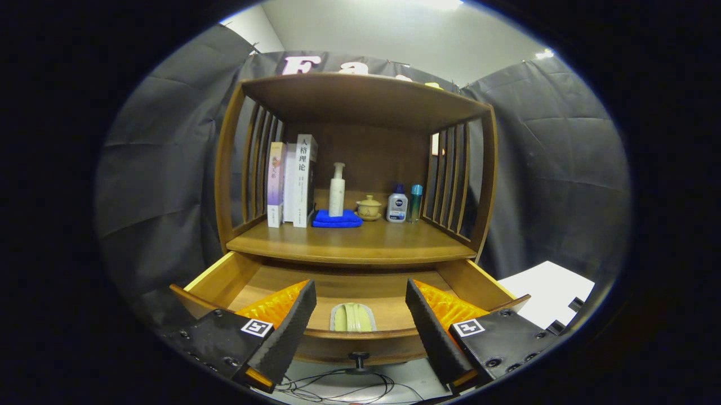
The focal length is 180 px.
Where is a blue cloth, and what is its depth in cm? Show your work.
Pixel: (349, 221)
Endpoints: (314, 218), (360, 218)
Size in pixels = 360 − 314 = 46 px
Real size ≈ 12.5 cm
Distance from the camera = focal length × real size / size in pixels = 180 × 12.5 / 46 = 48.9 cm
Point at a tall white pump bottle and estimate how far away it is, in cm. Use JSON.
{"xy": [336, 196], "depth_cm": 53.1}
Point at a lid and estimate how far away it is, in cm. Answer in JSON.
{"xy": [369, 201], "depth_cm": 57.5}
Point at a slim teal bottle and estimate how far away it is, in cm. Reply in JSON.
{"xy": [417, 190], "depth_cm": 56.3}
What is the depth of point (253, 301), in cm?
26.7
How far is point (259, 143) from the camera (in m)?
0.387
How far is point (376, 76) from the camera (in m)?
0.254
